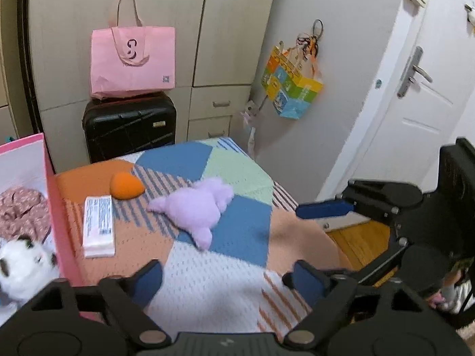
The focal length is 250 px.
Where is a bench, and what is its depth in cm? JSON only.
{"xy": [216, 287], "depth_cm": 28.9}
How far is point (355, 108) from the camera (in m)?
0.730
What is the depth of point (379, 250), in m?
1.264
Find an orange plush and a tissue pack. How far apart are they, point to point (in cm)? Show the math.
Orange plush: pixel (126, 185), depth ~ 34.1 cm
Tissue pack: pixel (99, 221), depth ~ 29.6 cm
Difference in the image plane ~ 5.2 cm
Depth difference = 34.1 - 29.6 = 4.5 cm
Total distance = sqrt(difference in the image plane**2 + depth difference**2) = sqrt(5.2**2 + 4.5**2) = 6.9 cm
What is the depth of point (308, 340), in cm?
5.6
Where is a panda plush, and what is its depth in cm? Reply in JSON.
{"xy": [24, 265], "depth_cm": 18.5}
